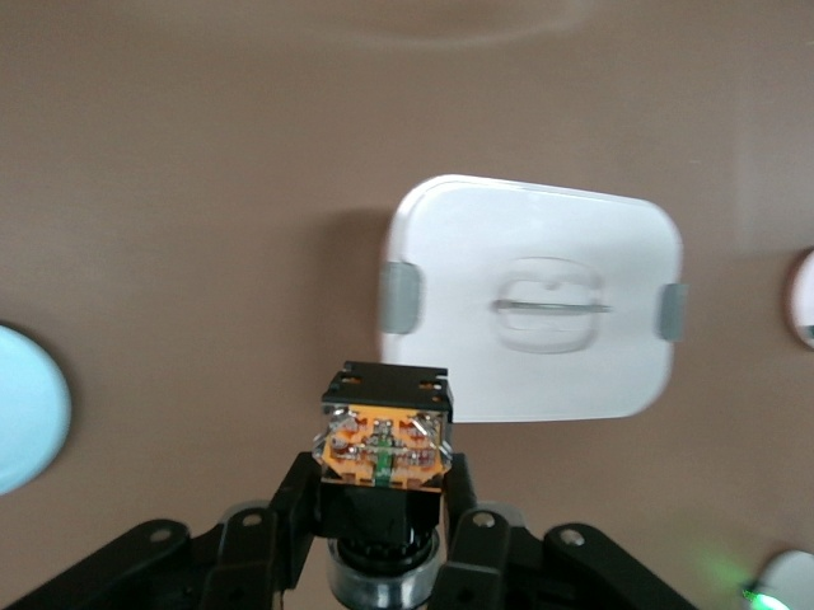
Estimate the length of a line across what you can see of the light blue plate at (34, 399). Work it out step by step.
Actual size ≈ 13.7 cm
Opposite edges: (34, 343), (34, 475)
Size in the image = 475 − 343 = 132 px
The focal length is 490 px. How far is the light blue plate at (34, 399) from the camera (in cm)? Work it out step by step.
Depth = focal length × actual size ÷ size in the image = 490 × 13.7 ÷ 132 = 50.9 cm
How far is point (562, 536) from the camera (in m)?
0.11
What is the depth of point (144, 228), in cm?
52.6
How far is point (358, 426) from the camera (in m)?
0.13
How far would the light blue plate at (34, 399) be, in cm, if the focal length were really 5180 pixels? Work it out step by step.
Depth = focal length × actual size ÷ size in the image = 5180 × 13.7 ÷ 132 = 537.6 cm
